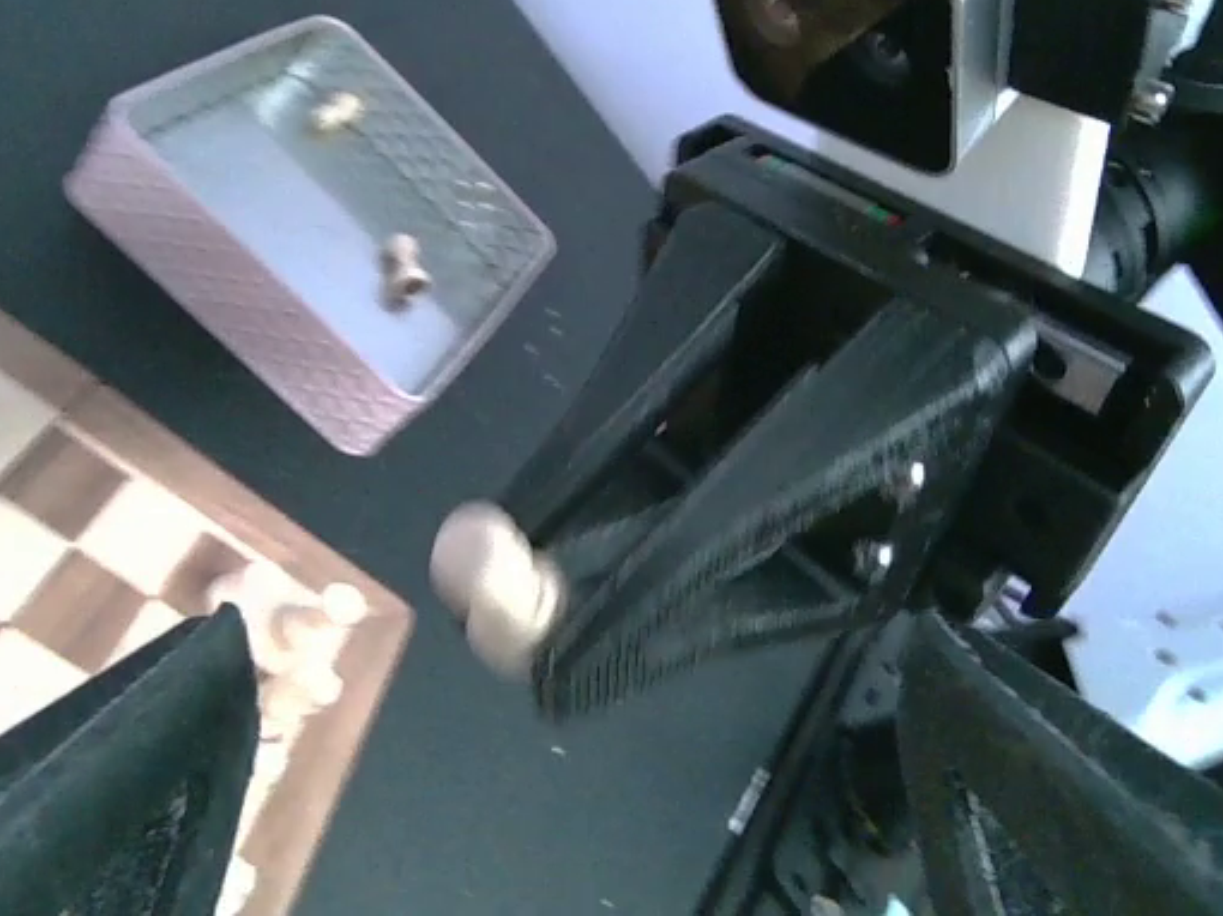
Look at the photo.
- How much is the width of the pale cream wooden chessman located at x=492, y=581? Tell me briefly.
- I'd say 0.013 m.
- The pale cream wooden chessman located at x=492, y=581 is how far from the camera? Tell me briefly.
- That's 0.122 m.
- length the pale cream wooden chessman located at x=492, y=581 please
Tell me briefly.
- Roughly 0.021 m.
